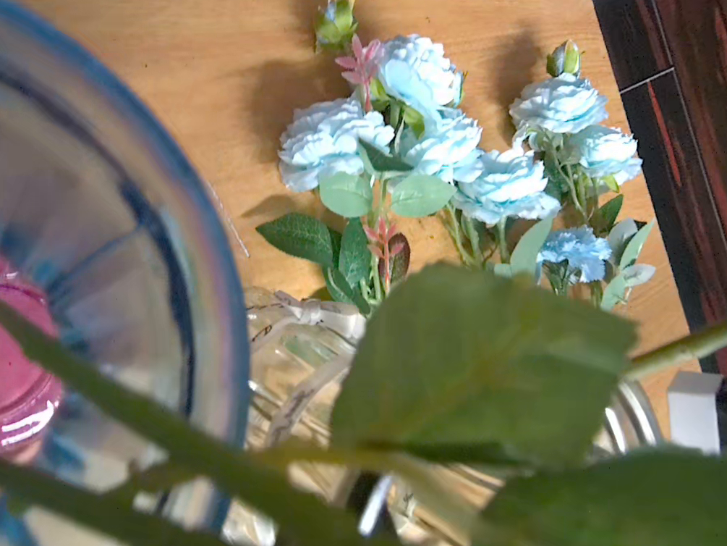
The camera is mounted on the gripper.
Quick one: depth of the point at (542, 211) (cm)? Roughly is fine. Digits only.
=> 37
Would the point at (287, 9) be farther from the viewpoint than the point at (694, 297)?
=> No
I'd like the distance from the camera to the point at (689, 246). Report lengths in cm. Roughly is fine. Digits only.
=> 58
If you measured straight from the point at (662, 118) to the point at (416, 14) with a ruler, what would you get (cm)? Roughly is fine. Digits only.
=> 33
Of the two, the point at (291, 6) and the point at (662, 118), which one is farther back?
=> point at (662, 118)
